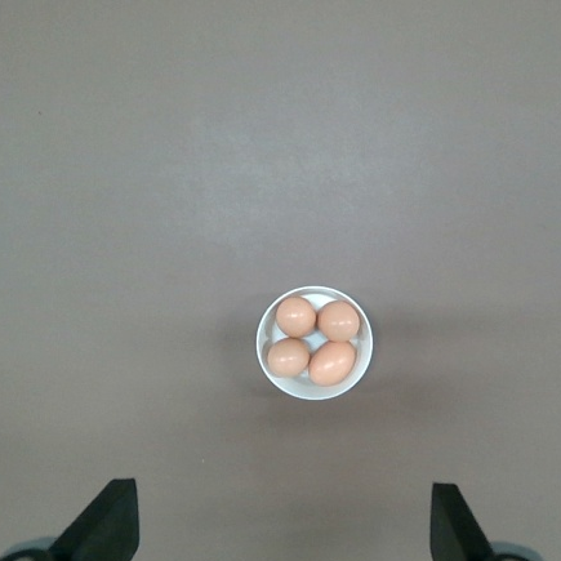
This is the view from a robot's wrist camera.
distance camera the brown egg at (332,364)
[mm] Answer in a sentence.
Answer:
The distance from the camera to the brown egg at (332,364) is 511 mm.
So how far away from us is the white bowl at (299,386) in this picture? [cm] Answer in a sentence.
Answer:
The white bowl at (299,386) is at a depth of 52.4 cm.
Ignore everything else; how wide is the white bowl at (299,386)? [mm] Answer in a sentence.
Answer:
The span of the white bowl at (299,386) from edge to edge is 119 mm.
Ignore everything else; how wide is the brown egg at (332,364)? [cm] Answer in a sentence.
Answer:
In reality, the brown egg at (332,364) is 4.4 cm wide.
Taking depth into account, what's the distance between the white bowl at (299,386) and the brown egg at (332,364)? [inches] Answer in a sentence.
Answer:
In the real scene, the white bowl at (299,386) and the brown egg at (332,364) are separated by 1.7 in, point to point.
